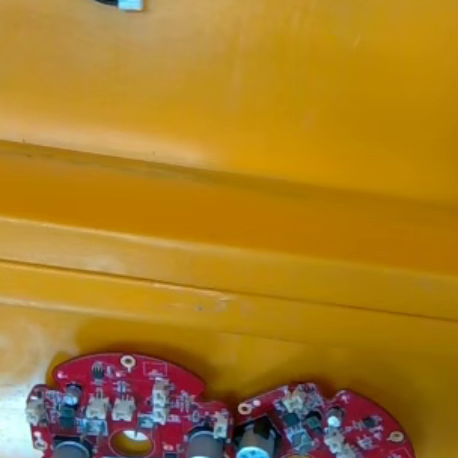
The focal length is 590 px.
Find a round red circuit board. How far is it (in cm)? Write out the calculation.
Pixel: (127, 413)
Edges: (27, 414), (230, 426)
Span in the image = sqrt((230 - 27)^2 + (426 - 414)^2) = 203 px
Actual span: about 8.8 cm
Depth = focal length * actual span / span in the image = 590 * 8.8 / 203 = 25.6 cm
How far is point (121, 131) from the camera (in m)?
0.23
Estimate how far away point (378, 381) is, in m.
0.27
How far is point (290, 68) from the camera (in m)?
0.23
